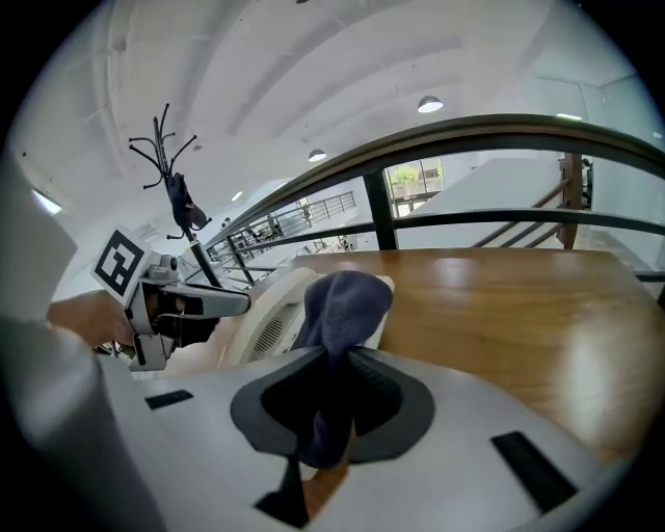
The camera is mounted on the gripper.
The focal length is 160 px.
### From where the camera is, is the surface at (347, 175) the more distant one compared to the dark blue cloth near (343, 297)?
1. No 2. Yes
2

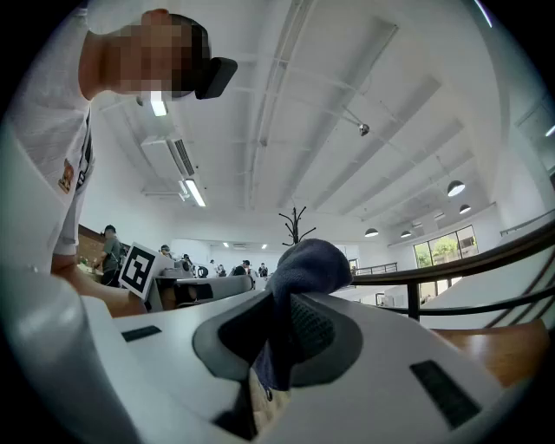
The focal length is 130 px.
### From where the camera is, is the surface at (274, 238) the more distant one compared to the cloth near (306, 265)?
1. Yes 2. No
1

